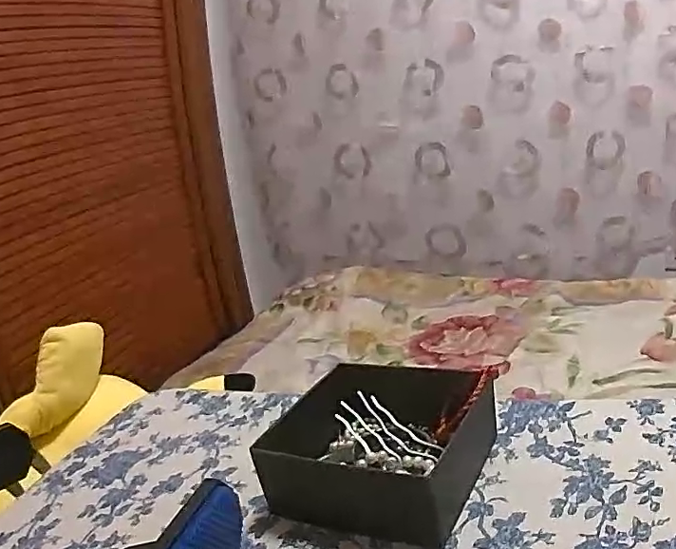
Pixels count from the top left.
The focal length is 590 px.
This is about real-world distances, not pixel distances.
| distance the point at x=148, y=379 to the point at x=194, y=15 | 1.51 m |
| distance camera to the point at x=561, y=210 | 2.07 m |
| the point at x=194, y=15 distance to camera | 2.12 m |
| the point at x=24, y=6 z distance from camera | 0.93 m |
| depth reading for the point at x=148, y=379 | 1.28 m |
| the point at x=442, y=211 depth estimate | 2.25 m |
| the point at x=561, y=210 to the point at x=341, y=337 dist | 1.16 m |
